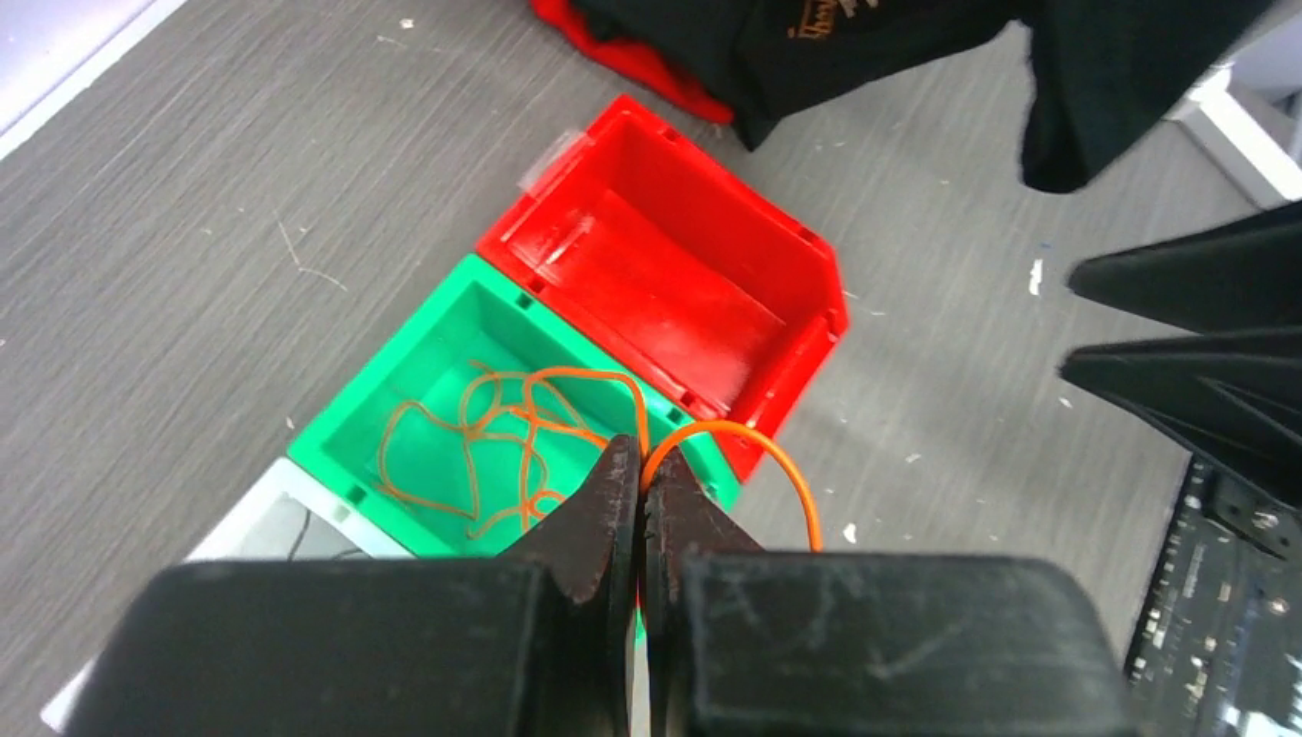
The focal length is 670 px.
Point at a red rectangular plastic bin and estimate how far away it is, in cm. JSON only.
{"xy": [648, 246], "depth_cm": 41.2}
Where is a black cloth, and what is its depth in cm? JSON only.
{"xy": [779, 54], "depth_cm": 36.4}
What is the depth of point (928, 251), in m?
0.453
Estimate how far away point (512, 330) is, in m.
0.340
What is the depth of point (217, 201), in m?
0.371
